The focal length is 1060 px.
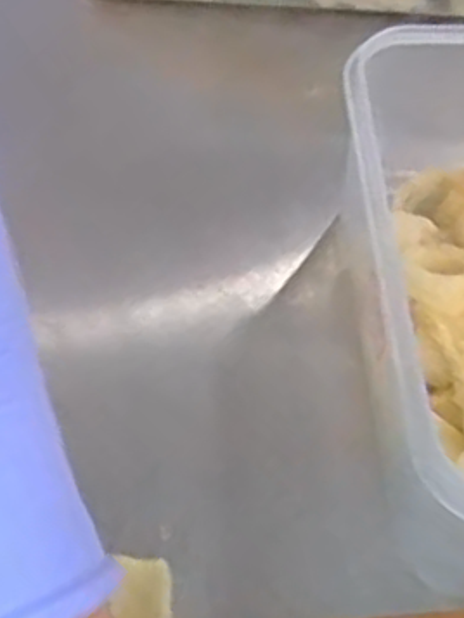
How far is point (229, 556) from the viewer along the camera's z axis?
1.412 feet

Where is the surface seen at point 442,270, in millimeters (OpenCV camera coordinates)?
(97, -18, 484)

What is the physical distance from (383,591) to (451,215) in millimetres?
186

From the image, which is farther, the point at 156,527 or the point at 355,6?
the point at 355,6

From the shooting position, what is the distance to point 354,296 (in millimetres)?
503

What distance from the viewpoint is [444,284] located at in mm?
473

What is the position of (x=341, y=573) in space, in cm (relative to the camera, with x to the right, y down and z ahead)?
(4.4, 10.5, 42.5)

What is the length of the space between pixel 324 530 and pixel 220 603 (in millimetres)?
54

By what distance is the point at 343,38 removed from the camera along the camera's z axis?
2.079 ft

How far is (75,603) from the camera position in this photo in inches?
12.23

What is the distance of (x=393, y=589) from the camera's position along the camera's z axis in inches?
16.58

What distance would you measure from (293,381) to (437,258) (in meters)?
0.088

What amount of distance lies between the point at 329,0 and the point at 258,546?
34.1 cm

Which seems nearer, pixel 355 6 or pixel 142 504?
pixel 142 504

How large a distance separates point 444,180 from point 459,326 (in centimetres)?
9.5

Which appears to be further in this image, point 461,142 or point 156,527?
point 461,142

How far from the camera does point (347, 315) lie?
1.638 feet

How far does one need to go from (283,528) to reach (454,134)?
0.235 m

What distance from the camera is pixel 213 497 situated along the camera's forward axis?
0.452 metres

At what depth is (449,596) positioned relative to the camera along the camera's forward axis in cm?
42.0

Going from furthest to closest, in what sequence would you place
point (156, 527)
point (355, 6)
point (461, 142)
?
point (355, 6) > point (461, 142) > point (156, 527)

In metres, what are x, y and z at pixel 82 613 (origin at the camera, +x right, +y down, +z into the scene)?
(-0.043, 0.088, 0.312)

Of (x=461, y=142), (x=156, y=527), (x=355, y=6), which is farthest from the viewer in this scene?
(x=355, y=6)
